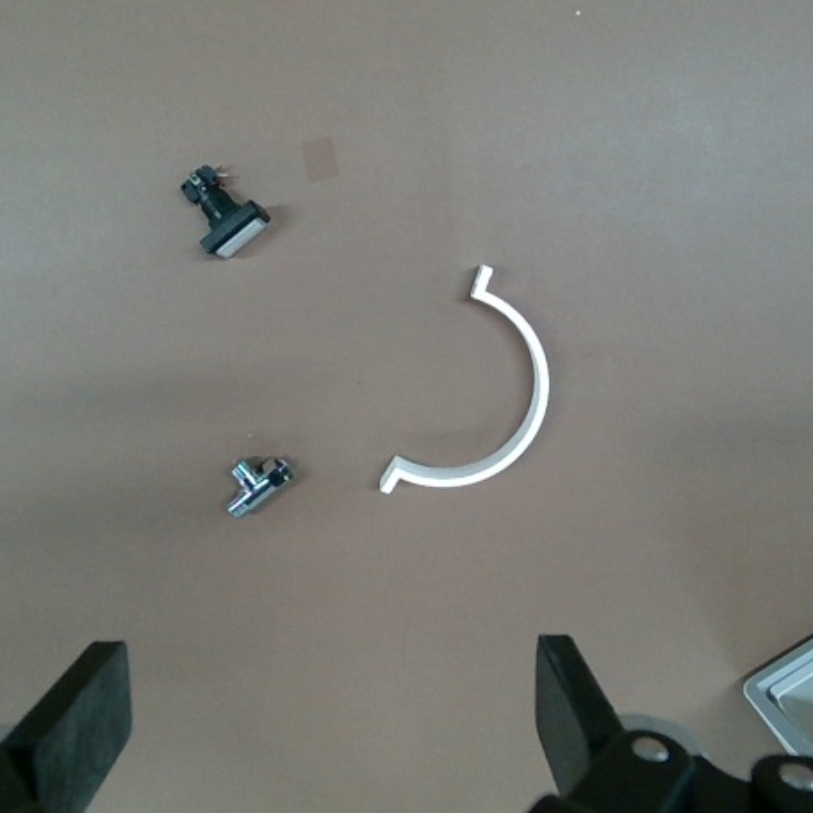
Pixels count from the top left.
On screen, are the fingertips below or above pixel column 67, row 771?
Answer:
Above
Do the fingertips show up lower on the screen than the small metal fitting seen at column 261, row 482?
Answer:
Yes
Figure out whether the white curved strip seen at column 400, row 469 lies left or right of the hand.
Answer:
Right
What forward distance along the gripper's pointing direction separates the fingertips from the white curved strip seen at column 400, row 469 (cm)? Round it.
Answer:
38 centimeters
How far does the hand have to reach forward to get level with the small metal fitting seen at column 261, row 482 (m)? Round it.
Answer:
0.38 meters
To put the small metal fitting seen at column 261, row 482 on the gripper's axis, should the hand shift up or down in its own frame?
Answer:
Down
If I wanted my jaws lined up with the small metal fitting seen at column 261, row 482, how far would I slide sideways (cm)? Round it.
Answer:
8 centimeters to the left
